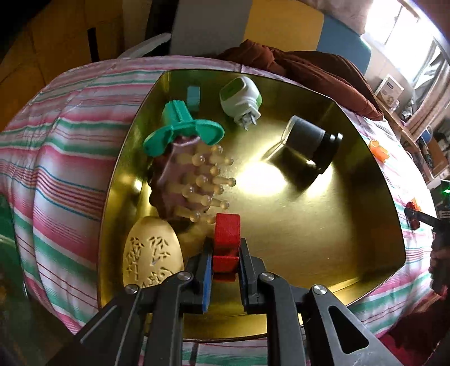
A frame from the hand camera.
(1) In the real world, how wide is the red block @ (226,242)? Use cm. Leave out the unit.
Solution: 1.7
(2) Measure how far the gold tray @ (323,225) and the red block @ (226,242) are from each other. Use cm. Leave out the unit.
Solution: 12.3
(3) Checking: how far is the teal handle @ (180,127) from the grey-black cylinder @ (309,144)? Use cm. Leave out the unit.
Solution: 14.2
